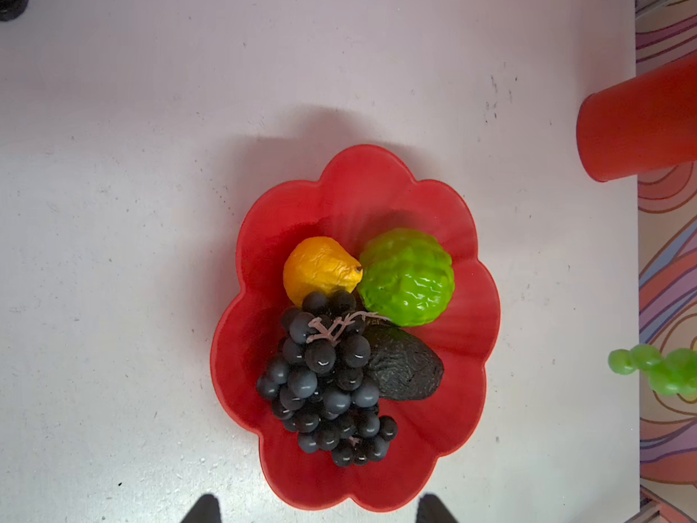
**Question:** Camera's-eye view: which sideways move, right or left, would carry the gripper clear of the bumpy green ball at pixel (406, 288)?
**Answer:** Left.

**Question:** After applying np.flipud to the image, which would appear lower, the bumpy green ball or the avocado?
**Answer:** The bumpy green ball.

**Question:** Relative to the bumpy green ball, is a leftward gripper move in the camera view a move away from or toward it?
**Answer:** Away from.

